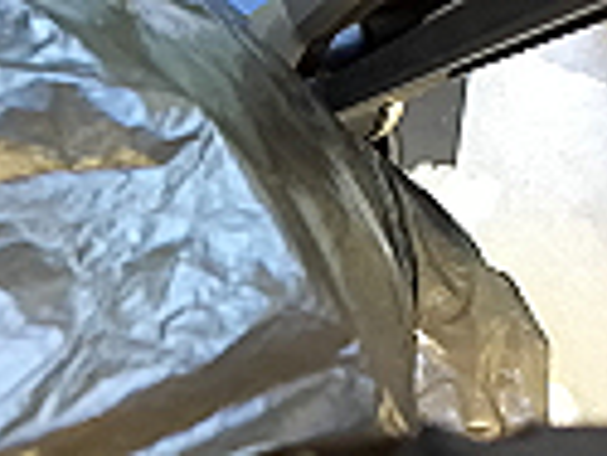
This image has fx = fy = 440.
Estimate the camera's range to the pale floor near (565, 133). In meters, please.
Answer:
1.18 meters
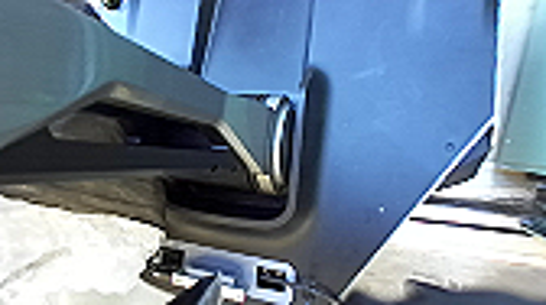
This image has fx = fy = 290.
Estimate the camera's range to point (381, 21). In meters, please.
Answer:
0.38 meters
